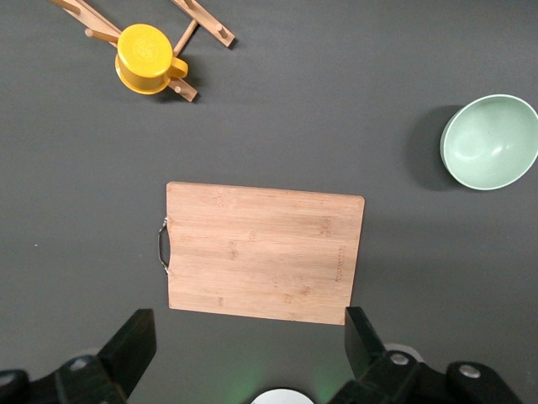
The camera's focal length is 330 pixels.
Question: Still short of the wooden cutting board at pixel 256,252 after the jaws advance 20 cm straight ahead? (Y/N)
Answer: Y

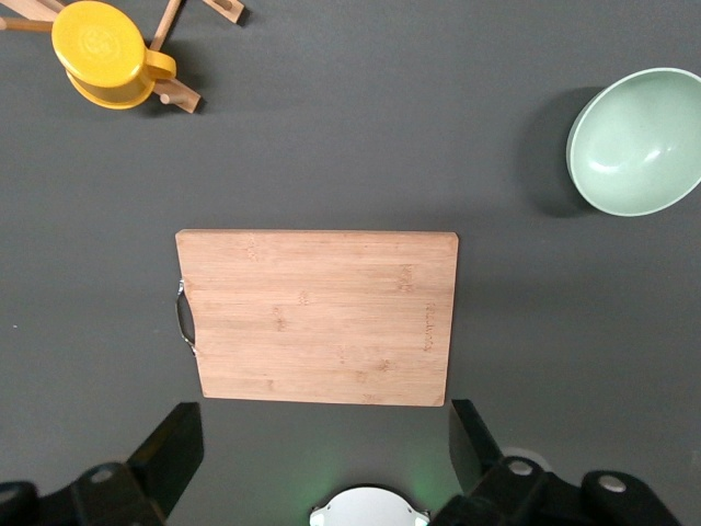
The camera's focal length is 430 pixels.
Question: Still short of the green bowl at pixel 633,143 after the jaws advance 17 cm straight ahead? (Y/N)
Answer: Y

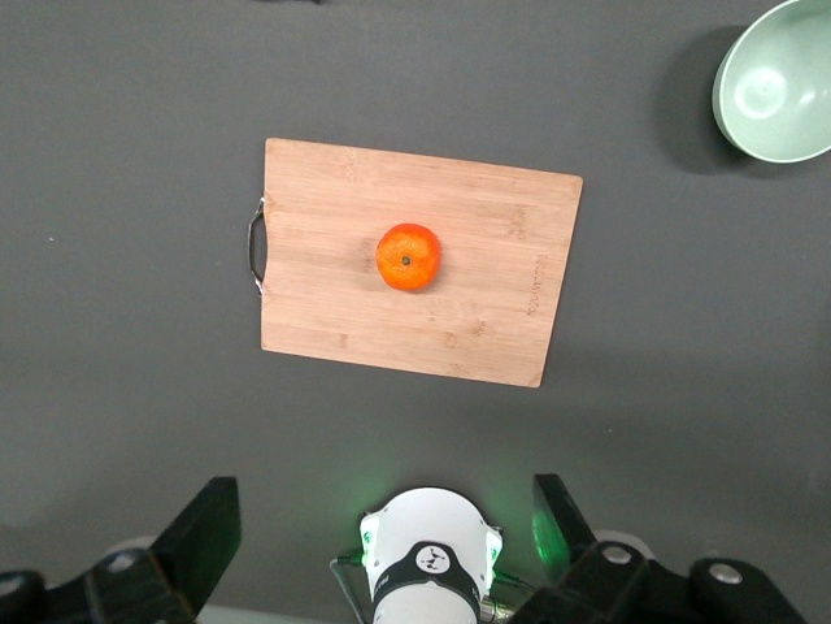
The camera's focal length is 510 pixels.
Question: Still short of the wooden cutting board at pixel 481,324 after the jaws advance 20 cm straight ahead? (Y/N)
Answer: Y

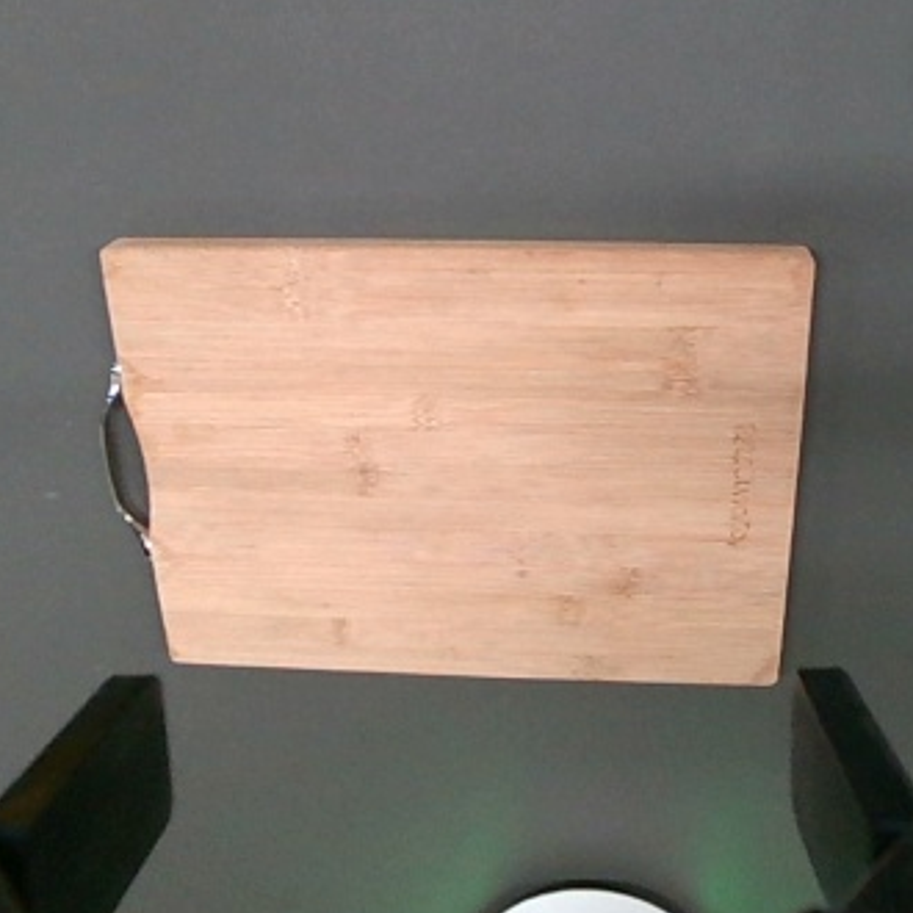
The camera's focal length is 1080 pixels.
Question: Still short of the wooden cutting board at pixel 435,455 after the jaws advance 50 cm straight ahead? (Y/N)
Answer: N

